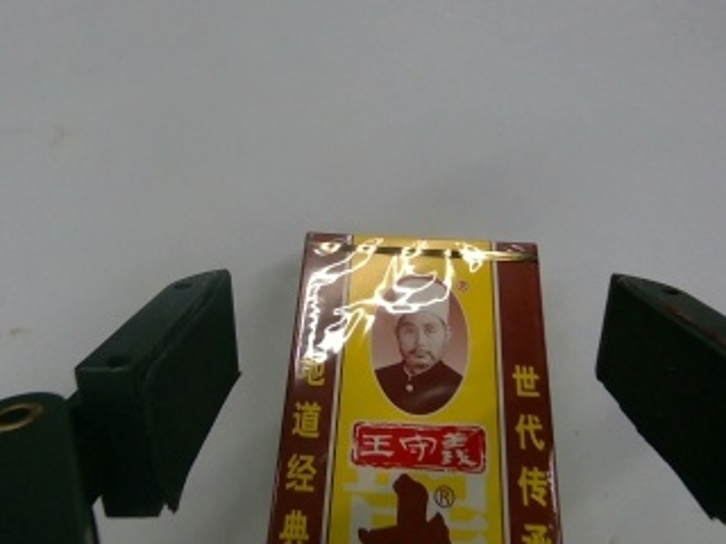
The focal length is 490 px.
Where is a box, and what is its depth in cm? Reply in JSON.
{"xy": [414, 463], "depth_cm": 10.3}
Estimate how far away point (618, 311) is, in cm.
9.0
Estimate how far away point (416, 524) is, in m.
0.098
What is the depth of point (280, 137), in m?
0.168
